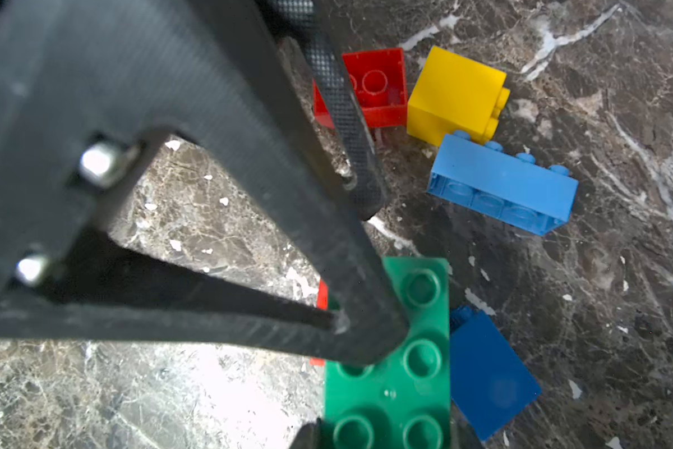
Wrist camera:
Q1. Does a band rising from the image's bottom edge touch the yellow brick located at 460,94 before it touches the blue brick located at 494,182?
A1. no

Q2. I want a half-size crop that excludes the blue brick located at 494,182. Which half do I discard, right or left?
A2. right

